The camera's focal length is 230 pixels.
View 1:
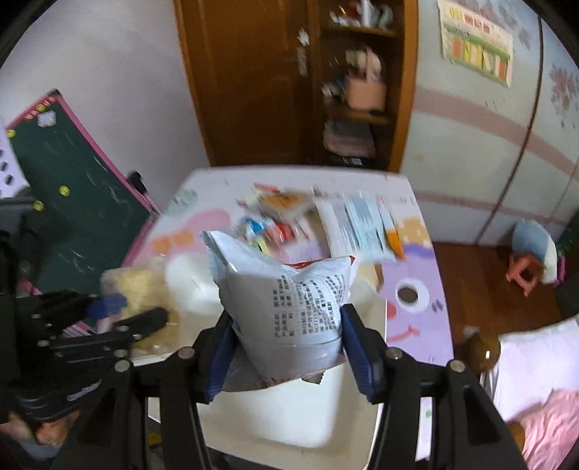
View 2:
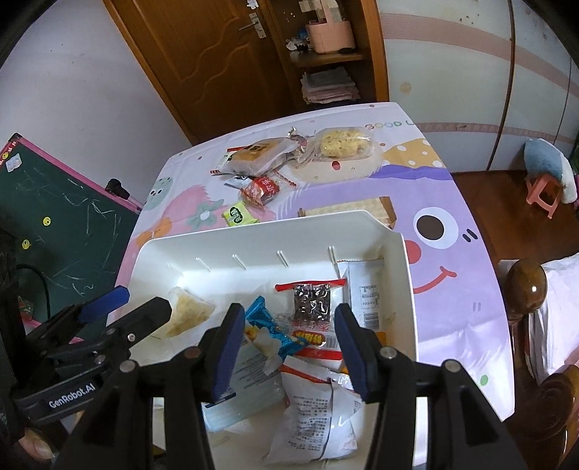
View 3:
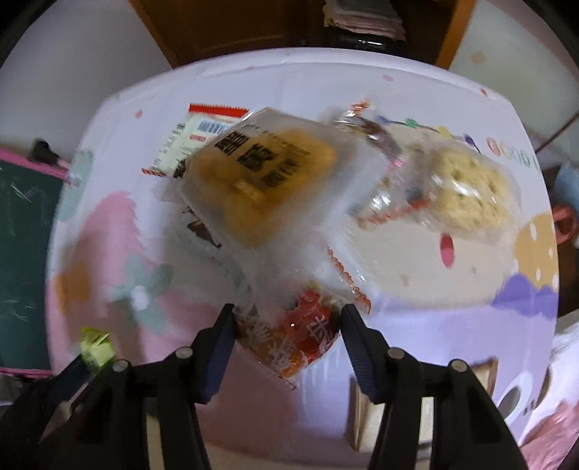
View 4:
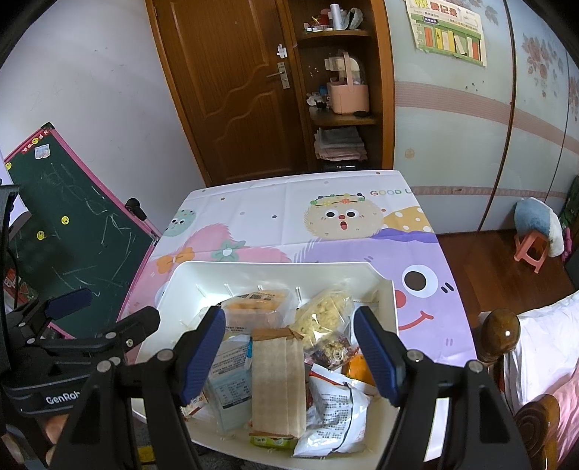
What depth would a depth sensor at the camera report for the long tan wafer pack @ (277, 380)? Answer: Roughly 7.9 inches
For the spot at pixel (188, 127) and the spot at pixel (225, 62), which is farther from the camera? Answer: The spot at pixel (188, 127)
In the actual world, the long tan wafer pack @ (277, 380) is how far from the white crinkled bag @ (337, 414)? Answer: Roughly 2.9 inches
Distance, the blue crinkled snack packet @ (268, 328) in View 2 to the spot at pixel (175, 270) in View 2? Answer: Roughly 7.7 inches
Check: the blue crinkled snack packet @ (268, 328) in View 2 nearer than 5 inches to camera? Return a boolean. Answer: False
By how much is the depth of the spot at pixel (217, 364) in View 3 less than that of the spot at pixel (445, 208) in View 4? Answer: 39.8 inches
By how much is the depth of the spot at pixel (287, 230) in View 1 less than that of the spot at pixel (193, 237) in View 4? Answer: 3.9 inches
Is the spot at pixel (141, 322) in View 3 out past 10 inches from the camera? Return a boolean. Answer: False
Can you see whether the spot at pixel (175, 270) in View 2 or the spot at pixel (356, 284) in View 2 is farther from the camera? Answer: The spot at pixel (175, 270) in View 2
